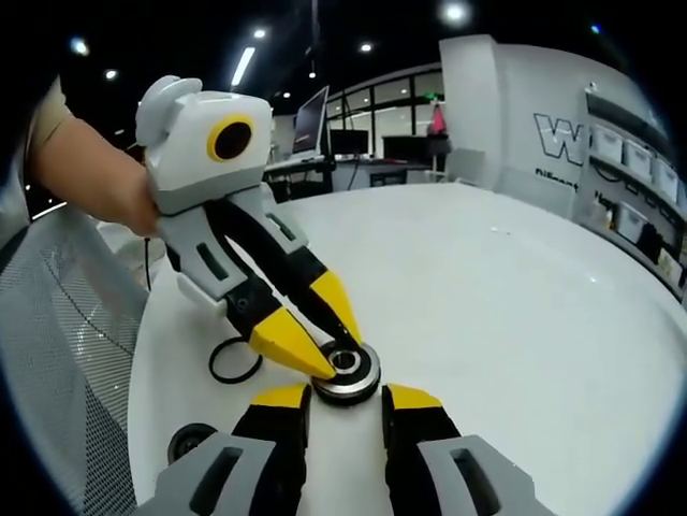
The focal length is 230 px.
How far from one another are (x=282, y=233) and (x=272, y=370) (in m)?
0.092

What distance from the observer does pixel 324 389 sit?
0.114 meters

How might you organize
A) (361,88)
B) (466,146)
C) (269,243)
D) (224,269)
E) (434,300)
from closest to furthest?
(224,269), (269,243), (434,300), (466,146), (361,88)

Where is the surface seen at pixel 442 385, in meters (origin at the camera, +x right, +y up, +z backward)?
(0.062, -0.072, -0.124)

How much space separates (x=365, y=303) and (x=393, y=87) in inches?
165.30

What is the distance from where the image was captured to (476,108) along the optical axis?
4.794 feet

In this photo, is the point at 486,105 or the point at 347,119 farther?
the point at 347,119

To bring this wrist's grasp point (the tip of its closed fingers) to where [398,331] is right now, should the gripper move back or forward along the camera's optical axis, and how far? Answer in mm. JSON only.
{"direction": "forward", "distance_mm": 44}

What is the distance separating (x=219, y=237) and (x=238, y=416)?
0.107 metres

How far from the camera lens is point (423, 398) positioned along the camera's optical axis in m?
0.086

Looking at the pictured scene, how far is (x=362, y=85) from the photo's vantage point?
9.942 feet

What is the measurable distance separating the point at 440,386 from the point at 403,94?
4.119m

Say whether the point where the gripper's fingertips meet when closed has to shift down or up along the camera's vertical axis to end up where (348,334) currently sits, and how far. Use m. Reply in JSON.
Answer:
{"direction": "up", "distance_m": 0.026}

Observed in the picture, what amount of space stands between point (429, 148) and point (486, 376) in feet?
8.121

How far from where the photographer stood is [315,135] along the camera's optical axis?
0.604 m

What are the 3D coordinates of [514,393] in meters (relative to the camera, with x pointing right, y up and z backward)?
(0.114, -0.082, -0.105)

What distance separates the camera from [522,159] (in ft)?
4.994

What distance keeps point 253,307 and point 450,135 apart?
2548 mm

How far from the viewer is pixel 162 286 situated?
0.234 metres

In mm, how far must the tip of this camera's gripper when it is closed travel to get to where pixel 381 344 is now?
41

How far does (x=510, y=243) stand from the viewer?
0.322m

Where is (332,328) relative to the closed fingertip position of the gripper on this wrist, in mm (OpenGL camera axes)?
(-12, 29, -7)

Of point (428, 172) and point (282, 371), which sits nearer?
point (282, 371)

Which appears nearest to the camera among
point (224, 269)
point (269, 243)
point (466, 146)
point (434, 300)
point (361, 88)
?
point (224, 269)

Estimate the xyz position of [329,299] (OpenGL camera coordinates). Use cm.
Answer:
(-1.0, -1.5, -13.0)

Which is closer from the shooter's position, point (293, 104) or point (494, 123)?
point (494, 123)

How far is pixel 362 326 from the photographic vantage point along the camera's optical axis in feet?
0.580
